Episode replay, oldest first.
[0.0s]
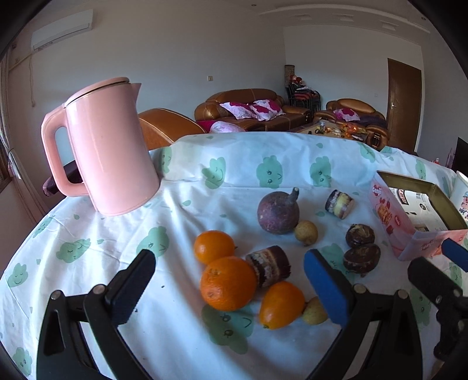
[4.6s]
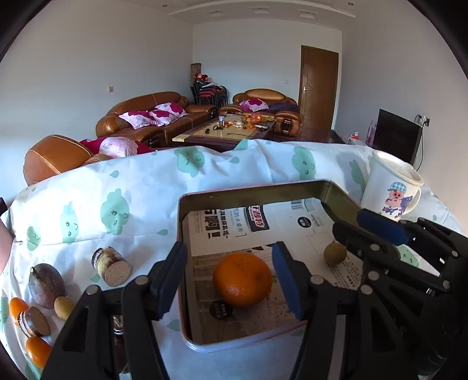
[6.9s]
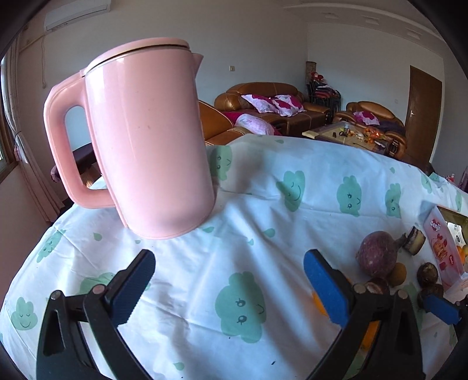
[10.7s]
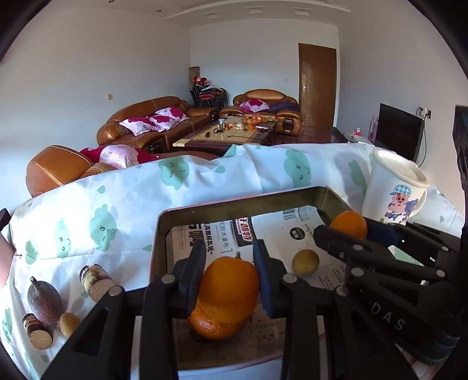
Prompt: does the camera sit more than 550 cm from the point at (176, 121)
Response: No.

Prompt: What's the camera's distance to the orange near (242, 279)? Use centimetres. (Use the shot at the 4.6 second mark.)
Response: Roughly 12.4 cm.

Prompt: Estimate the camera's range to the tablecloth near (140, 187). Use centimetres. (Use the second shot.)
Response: Roughly 21.1 cm.

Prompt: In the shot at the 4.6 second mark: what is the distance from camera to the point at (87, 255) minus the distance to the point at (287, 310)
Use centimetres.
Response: Roughly 3.2 cm.

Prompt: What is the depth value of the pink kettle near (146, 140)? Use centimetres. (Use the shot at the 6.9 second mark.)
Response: Roughly 14.5 cm.

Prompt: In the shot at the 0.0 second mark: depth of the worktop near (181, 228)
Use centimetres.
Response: Roughly 21.5 cm.

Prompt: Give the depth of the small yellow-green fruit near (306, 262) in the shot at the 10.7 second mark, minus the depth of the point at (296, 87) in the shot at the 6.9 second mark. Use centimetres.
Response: -307.8 cm.

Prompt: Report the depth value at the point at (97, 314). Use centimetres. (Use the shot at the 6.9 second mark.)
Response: Roughly 4.3 cm.

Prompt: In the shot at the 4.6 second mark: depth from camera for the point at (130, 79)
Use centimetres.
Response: Roughly 209.1 cm.

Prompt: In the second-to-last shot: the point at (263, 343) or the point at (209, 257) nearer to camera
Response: The point at (263, 343).

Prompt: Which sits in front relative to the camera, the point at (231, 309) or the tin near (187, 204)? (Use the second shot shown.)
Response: The point at (231, 309).

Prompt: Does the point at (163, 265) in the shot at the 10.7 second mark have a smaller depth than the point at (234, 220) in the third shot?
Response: Yes.

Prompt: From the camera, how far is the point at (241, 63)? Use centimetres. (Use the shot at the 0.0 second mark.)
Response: Roughly 258.0 cm.

